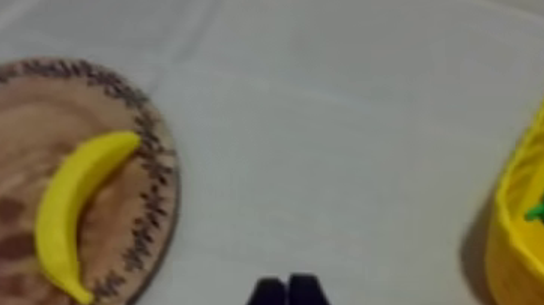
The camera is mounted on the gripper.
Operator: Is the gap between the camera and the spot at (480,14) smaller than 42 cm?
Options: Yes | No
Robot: No
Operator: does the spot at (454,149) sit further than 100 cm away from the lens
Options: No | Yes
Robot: No
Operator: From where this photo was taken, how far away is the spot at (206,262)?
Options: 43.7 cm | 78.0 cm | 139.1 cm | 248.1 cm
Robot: 43.7 cm
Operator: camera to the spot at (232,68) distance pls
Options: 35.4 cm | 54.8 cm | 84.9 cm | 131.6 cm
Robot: 54.8 cm
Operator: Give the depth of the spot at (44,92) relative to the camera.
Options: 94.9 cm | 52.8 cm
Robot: 52.8 cm
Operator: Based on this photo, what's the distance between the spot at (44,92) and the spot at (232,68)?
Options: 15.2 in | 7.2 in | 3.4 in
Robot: 7.2 in
